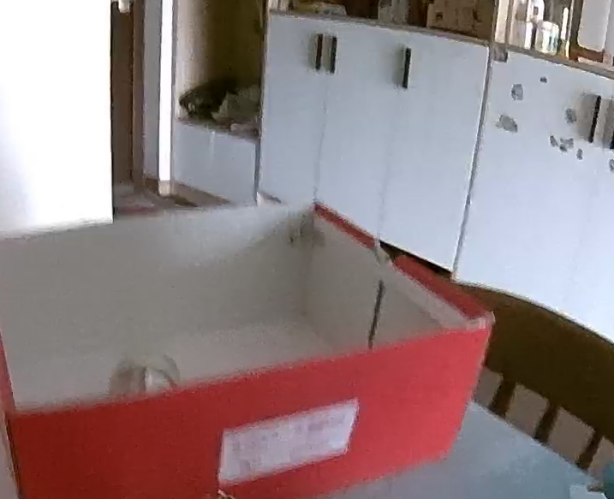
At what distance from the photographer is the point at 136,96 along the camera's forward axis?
2954 millimetres

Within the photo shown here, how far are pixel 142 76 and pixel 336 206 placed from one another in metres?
1.21

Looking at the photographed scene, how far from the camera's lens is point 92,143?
124.9 centimetres

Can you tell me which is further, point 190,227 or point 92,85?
point 92,85

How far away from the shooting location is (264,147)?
2.60 meters

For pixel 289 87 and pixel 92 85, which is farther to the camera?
pixel 289 87

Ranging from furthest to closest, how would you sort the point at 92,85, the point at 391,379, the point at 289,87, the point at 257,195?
the point at 257,195 → the point at 289,87 → the point at 92,85 → the point at 391,379

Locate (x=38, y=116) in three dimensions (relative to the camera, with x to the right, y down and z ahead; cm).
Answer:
(-50.0, -27.2, 114.1)

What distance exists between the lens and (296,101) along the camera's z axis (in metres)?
2.42

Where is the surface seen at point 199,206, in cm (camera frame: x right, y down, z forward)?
(-49.0, -20.2, 292.5)

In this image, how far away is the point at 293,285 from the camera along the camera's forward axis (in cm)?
53.0

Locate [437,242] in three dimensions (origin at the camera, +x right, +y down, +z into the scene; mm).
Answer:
(440, -32, 2143)

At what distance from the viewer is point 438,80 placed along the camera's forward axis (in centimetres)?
199.7

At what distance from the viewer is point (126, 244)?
0.44 metres

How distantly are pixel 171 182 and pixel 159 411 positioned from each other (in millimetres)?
2883

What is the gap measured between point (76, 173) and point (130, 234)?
2.911ft

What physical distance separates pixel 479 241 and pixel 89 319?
5.695 ft

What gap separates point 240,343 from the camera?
495mm

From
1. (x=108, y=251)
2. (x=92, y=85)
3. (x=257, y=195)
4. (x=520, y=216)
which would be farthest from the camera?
(x=257, y=195)

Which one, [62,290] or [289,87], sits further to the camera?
[289,87]

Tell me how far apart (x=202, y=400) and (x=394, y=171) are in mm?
1995

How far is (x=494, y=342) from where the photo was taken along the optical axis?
0.58 meters

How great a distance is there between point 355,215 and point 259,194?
50.3cm
